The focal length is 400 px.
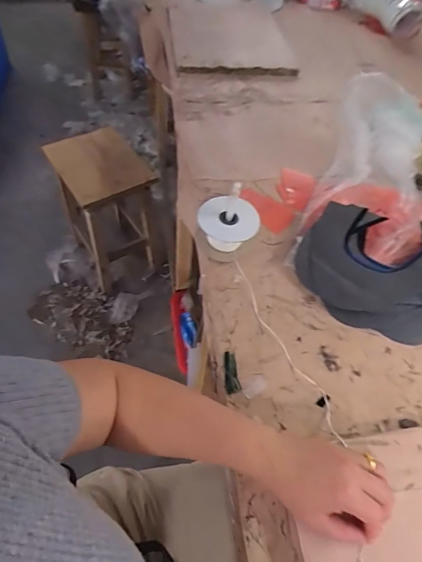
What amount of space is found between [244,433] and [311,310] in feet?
0.754

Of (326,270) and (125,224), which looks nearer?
(326,270)

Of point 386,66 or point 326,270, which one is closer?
point 326,270

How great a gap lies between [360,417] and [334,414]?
0.106ft

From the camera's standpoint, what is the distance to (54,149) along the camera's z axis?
1208mm

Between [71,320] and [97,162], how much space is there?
53.6 cm

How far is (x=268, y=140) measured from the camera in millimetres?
768

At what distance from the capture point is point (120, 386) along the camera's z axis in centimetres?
41.4

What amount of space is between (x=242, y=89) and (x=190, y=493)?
0.821 m

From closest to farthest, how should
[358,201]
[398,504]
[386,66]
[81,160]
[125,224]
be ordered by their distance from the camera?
[398,504] → [358,201] → [386,66] → [81,160] → [125,224]

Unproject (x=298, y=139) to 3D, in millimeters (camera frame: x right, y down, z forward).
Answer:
(168, -271, 758)

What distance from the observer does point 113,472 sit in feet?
1.958

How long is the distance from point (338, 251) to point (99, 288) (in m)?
1.034

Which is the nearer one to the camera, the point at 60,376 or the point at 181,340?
the point at 60,376

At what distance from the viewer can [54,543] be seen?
244 millimetres

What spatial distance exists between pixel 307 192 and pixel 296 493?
0.496 meters

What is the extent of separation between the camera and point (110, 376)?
0.411 m

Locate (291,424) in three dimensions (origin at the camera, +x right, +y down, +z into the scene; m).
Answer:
(0.095, 0.169, 0.466)

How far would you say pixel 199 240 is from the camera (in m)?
0.619

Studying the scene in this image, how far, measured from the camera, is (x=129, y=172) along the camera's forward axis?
123.8 cm

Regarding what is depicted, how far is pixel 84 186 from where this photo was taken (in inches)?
50.16

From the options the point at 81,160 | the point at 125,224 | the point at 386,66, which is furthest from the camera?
the point at 125,224

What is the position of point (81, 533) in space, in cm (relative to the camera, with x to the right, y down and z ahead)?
(-8.6, 16.8, 26.2)
